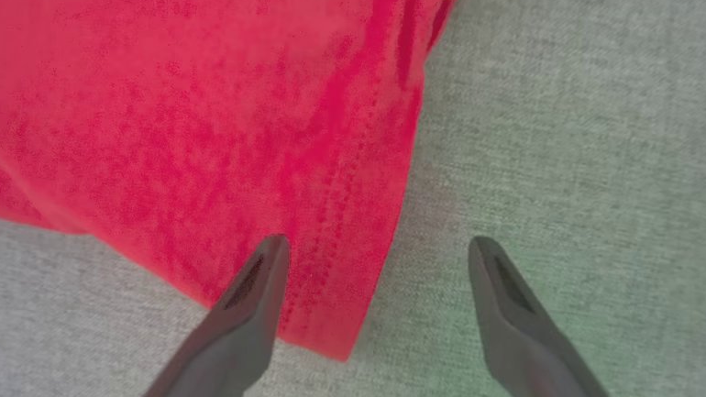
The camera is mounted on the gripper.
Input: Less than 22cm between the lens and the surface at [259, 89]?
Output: yep
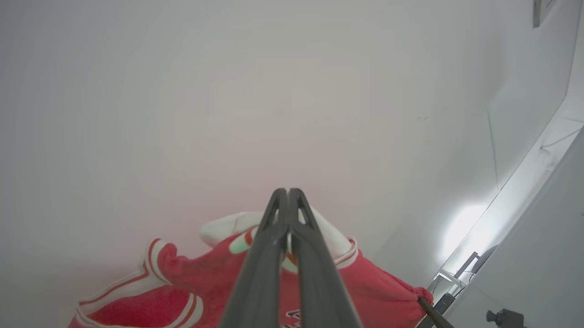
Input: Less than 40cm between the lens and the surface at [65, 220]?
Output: yep
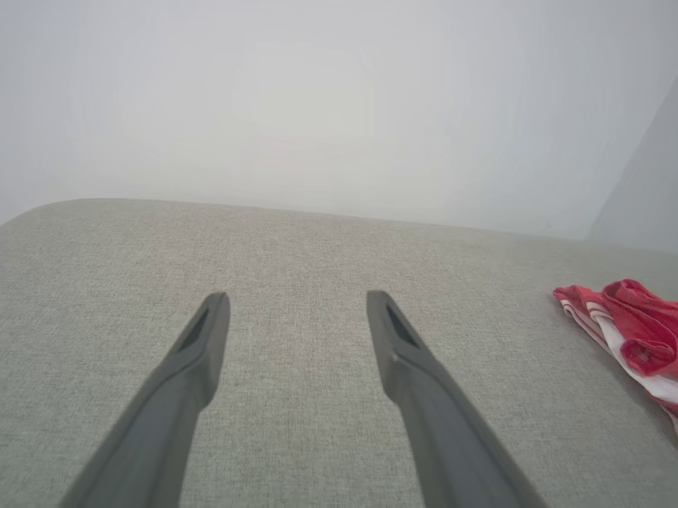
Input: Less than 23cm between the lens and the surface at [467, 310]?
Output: nope
